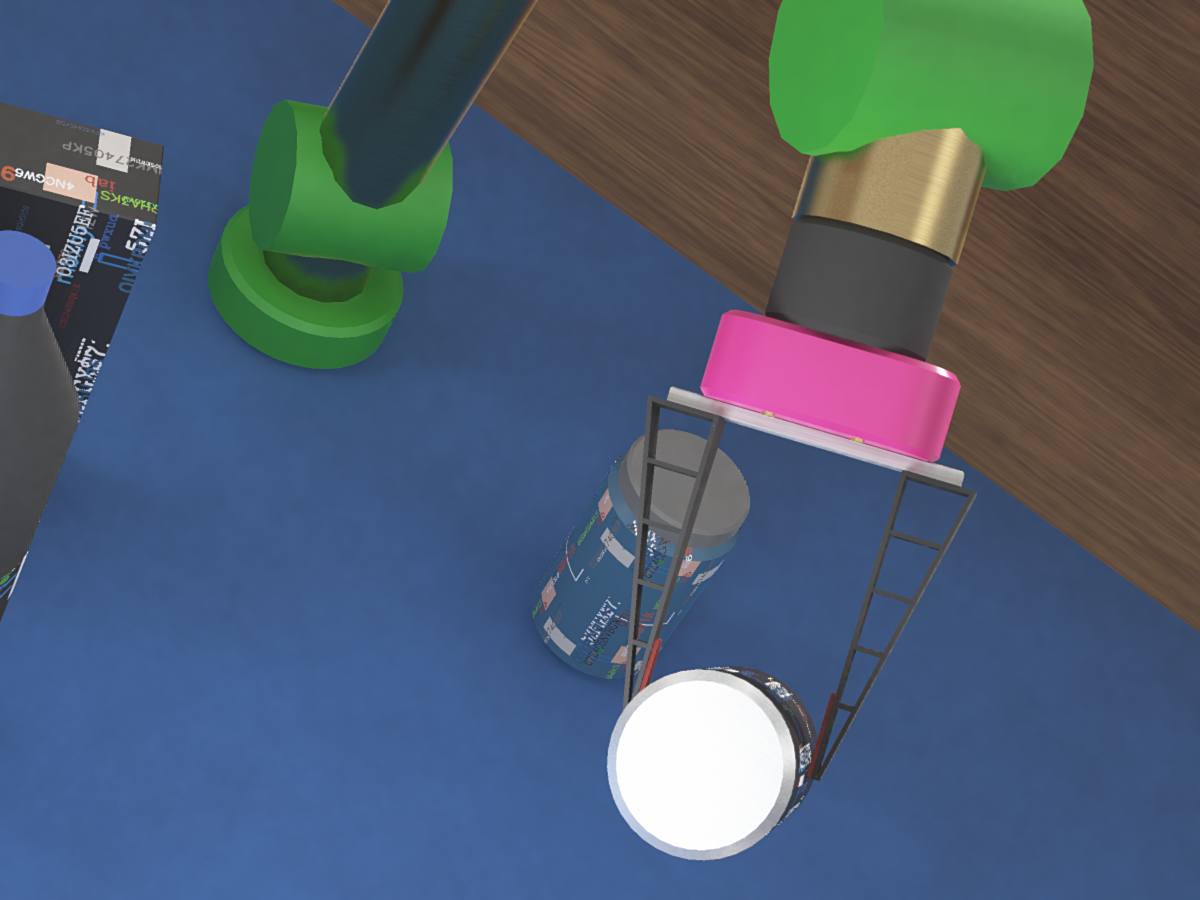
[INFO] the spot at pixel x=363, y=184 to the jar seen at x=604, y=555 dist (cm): 24
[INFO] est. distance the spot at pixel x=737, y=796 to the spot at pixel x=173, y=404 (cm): 60
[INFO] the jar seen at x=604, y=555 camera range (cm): 131
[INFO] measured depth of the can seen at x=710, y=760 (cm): 87
